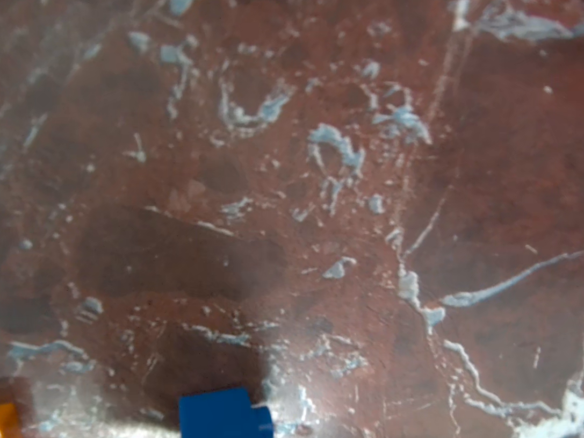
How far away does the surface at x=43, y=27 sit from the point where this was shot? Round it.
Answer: 0.07 meters.
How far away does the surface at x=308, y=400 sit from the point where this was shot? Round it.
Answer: 0.11 meters.
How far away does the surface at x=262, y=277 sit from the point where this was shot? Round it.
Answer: 0.10 meters.
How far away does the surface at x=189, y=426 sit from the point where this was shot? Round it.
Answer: 0.08 meters.
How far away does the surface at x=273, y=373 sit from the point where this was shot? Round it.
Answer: 0.10 meters.
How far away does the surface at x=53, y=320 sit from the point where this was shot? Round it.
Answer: 0.08 meters.
